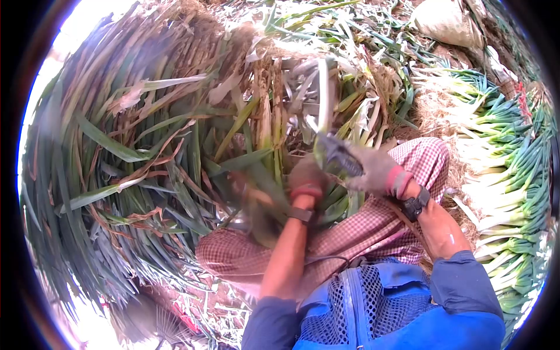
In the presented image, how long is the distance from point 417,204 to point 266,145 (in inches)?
16.19

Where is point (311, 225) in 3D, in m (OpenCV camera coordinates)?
(0.043, 0.106, 0.383)

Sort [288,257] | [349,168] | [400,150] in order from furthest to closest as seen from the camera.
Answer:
[400,150] > [349,168] > [288,257]

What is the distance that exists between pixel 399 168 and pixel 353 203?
0.625 ft

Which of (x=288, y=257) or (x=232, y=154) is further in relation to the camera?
(x=232, y=154)

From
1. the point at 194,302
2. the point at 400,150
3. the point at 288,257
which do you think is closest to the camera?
the point at 288,257

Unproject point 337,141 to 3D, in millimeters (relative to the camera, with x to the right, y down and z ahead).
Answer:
(101, -80, 383)

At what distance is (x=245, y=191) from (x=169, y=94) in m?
0.368

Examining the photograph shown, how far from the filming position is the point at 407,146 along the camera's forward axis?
1.394ft

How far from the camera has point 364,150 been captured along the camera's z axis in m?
0.329

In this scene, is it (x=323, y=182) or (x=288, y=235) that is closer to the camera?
(x=288, y=235)

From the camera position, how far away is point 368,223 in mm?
351

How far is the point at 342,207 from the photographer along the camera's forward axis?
1.606ft

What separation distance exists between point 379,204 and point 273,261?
27.1cm

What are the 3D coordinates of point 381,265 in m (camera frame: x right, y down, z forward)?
(0.150, 0.148, 0.247)

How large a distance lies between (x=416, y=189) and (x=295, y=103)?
428 millimetres

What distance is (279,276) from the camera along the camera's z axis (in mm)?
298

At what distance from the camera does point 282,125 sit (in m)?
0.546

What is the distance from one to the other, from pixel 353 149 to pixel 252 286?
387 millimetres

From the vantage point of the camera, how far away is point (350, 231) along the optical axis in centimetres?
35.5

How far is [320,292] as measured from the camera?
262 millimetres

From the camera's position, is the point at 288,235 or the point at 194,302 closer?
the point at 288,235

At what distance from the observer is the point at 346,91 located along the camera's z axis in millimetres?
611
